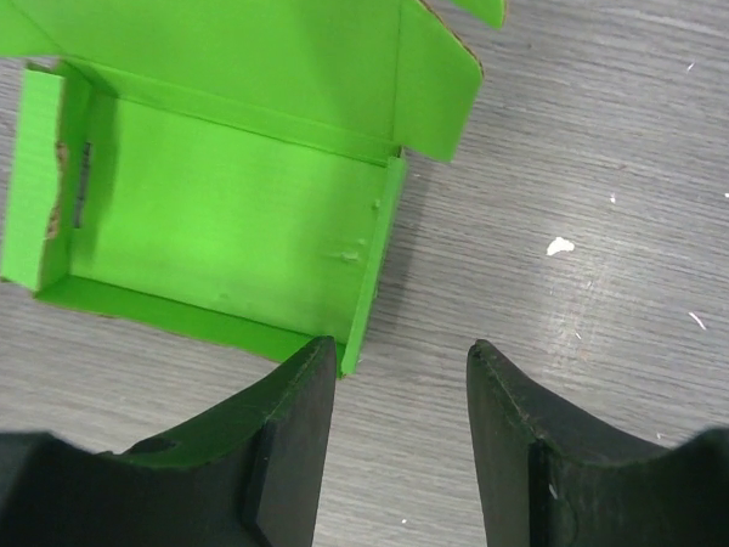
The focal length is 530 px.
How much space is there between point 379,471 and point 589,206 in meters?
0.141

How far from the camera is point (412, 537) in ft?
0.752

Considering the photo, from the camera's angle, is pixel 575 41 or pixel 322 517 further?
pixel 322 517

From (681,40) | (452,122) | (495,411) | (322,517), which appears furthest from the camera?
(322,517)

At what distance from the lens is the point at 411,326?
215mm

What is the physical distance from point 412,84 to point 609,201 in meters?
0.108

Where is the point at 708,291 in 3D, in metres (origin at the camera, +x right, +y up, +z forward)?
(0.139, -0.007, 0.200)

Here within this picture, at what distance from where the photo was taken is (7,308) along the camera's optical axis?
0.233 m

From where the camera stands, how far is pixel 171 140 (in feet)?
0.701

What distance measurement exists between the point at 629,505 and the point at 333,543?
21.7cm

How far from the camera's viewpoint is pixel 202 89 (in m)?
0.182

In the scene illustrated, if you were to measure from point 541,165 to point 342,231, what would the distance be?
0.082 meters

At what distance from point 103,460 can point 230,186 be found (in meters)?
0.181

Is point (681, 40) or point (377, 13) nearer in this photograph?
point (377, 13)

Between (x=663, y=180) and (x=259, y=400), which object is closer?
(x=259, y=400)

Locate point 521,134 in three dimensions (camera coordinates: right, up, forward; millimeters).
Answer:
(61, 54, 200)

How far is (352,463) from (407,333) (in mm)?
63

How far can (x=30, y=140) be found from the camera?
0.619 feet

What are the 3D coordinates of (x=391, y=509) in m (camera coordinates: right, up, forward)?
(0.012, -0.104, 0.228)

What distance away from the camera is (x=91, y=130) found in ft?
0.710

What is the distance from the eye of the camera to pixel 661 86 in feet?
0.627

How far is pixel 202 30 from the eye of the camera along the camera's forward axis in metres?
0.145

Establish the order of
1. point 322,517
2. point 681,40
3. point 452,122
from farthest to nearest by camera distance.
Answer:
point 322,517, point 681,40, point 452,122
